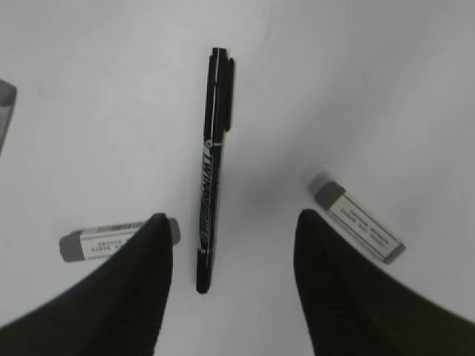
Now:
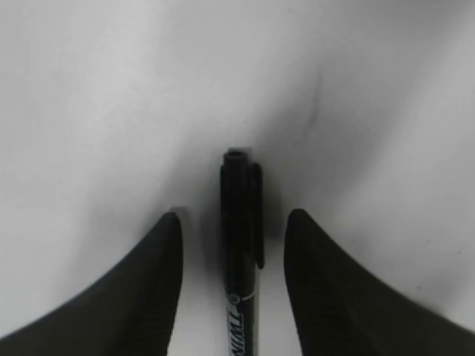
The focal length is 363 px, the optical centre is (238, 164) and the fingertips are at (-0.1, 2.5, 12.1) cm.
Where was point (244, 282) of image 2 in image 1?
[216, 132]
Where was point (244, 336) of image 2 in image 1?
[212, 173]
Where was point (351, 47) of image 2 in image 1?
out of view
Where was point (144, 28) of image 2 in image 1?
out of view
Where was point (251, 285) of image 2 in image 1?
[220, 138]
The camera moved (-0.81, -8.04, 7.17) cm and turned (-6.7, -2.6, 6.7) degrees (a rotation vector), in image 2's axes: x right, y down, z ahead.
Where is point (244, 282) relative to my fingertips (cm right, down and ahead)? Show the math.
Same point in image 1: (216, 132)
Lens distortion: small
Without the rotation = (216, 132) rotated by (6.7, 2.6, -6.7) degrees = (226, 91)
Parallax in y = 91 - 282 = -191 px
Pixels from centre = 91 - 164 = -73 px
Depth = (focal length · move down - pixels from centre · move ahead) / parallax = (363 · (-8.04) - (-73) · 7.17) / (-191) = (-2918.52 - (-523.41)) / (-191) = -2395.11 / (-191) = 12.5 cm
Right of the camera = (x - centre x) · depth / focal length = (244 - 238) · 12.5 / 363 = 0.2 cm
Down from the camera = (y - centre y) · depth / focal length = (282 - 164) · 12.5 / 363 = 4.1 cm
From the fingertips = (right, down, depth) - fingertips = (0.2, 4.1, 12.5) - (-0.1, 2.5, 12.1) = (0.3, 1.6, 0.4) cm
Between the fingers? maybe
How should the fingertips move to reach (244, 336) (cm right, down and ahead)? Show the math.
Same point in image 1: (212, 173)
Lens distortion: small
Without the rotation = (212, 173) rotated by (6.7, 2.6, -6.7) degrees = (227, 133)
Parallax in y = 133 - 336 = -203 px
Pixels from centre = 133 - 164 = -31 px
Depth = (focal length · move down - pixels from centre · move ahead) / parallax = (363 · (-8.04) - (-31) · 7.17) / (-203) = (-2918.52 - (-222.27)) / (-203) = -2696.25 / (-203) = 13.3 cm
Right of the camera = (x - centre x) · depth / focal length = (244 - 238) · 13.3 / 363 = 0.2 cm
Down from the camera = (y - centre y) · depth / focal length = (336 - 164) · 13.3 / 363 = 6.3 cm
From the fingertips = (right, down, depth) - fingertips = (0.2, 6.3, 13.3) - (-0.1, 2.5, 12.1) = (0.3, 3.8, 1.2) cm
Between the fingers? no
